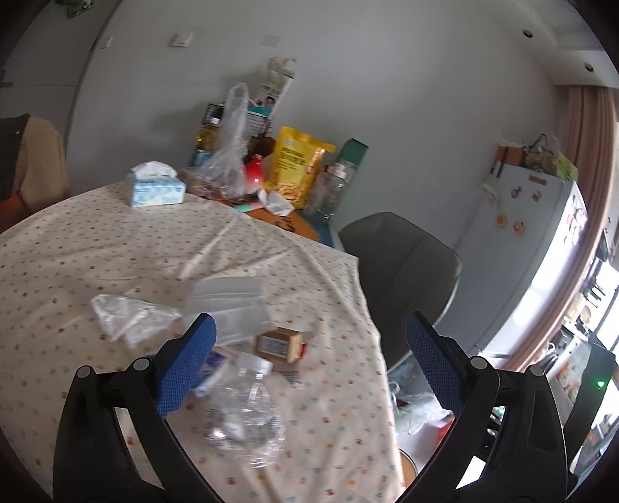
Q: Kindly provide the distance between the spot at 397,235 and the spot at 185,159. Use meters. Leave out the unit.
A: 1.024
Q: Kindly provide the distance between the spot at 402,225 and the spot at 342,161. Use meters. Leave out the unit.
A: 0.364
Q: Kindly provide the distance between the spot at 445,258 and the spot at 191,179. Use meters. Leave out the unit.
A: 0.815
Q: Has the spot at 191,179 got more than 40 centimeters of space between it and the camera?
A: Yes
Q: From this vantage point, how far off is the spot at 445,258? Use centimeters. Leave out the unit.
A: 68.8
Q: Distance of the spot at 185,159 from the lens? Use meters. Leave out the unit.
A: 1.004
